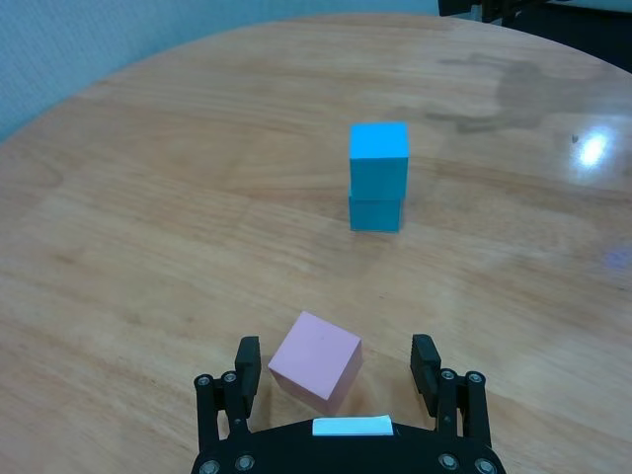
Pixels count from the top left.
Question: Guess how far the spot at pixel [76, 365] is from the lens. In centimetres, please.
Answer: The depth is 20.9 cm.

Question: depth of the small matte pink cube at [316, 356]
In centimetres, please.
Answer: Roughly 16.5 cm from the viewpoint.

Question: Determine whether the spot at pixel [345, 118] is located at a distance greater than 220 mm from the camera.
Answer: Yes.

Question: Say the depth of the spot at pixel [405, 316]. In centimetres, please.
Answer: The spot at pixel [405, 316] sits about 20.4 cm away.

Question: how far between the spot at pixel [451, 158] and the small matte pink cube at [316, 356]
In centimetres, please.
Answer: About 18.3 cm, straight-line.

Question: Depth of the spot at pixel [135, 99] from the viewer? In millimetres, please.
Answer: I'd estimate 386 mm.

